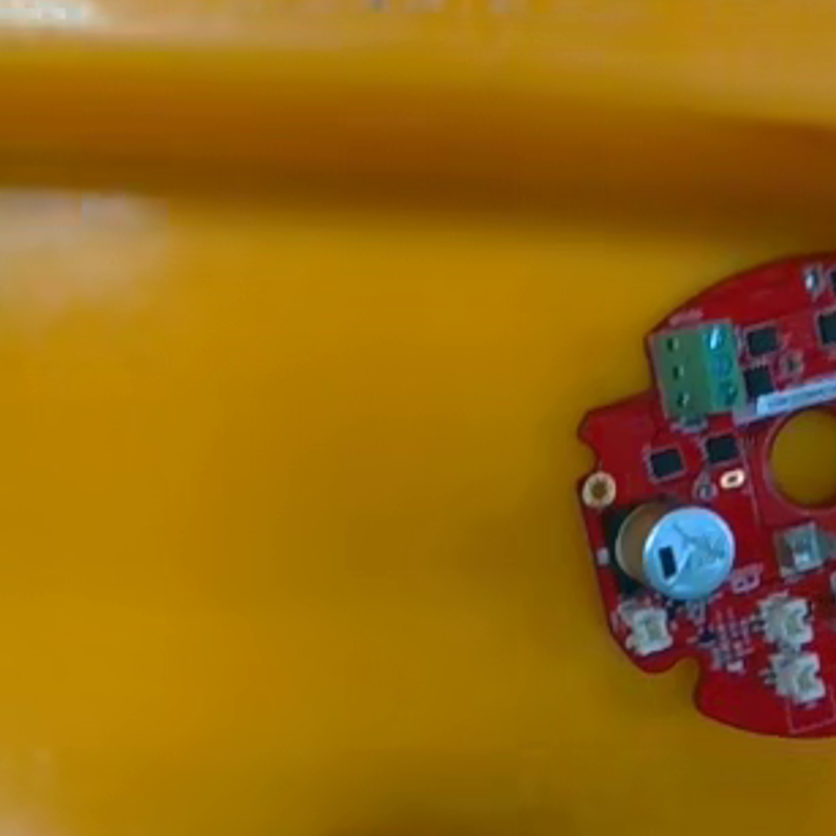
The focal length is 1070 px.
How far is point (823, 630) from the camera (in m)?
0.20
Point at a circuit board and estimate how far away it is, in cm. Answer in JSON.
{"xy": [687, 524], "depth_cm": 18.2}
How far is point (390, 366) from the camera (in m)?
0.20
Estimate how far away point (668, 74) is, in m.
0.12
